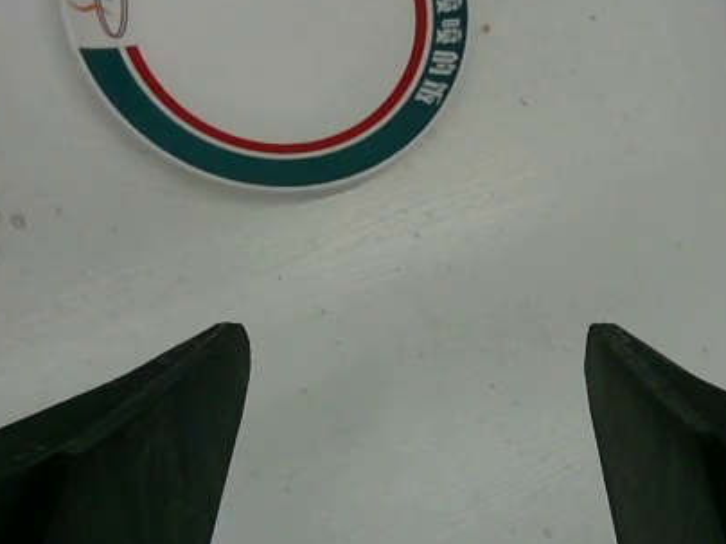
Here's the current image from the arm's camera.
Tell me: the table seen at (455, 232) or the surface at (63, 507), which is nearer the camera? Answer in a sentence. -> Looking at the table seen at (455, 232) and the surface at (63, 507), what sits nearer the lens is the surface at (63, 507).
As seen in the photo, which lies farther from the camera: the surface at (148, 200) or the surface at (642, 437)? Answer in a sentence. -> Measured from the camera, the farther of the surface at (148, 200) and the surface at (642, 437) is the surface at (148, 200).
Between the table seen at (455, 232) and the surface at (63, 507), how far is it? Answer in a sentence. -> The table seen at (455, 232) lies at a distance from the surface at (63, 507) of about 312mm.
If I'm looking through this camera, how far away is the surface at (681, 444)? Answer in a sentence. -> The estimated depth of the surface at (681, 444) from the camera is 86mm.
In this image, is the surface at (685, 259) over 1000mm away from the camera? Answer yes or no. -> no
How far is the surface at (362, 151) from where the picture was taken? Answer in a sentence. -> The camera is separated from the surface at (362, 151) by 366mm.
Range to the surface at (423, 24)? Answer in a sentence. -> The distance between the lens and the surface at (423, 24) is 379mm.
